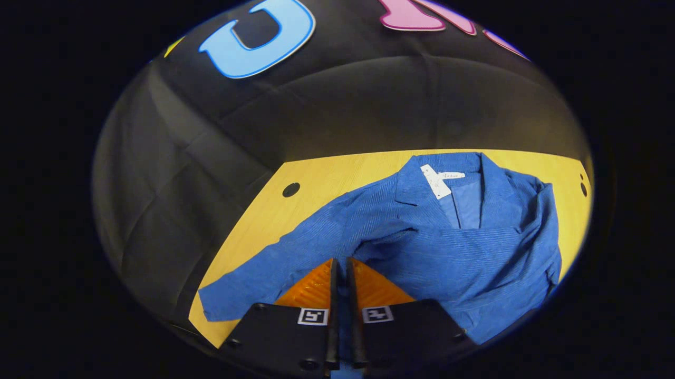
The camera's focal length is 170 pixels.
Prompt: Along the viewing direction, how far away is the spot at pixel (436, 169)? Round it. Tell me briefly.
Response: In this image, the depth of the spot at pixel (436, 169) is roughly 29 centimetres.

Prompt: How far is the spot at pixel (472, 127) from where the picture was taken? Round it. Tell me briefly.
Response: The spot at pixel (472, 127) has a depth from the camera of 24 centimetres.

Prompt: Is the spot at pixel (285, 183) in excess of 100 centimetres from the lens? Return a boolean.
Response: false

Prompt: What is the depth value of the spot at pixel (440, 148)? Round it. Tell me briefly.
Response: In this image, the depth of the spot at pixel (440, 148) is roughly 33 centimetres.

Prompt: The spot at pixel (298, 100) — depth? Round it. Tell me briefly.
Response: Along the camera's viewing axis, the spot at pixel (298, 100) is 31 centimetres out.

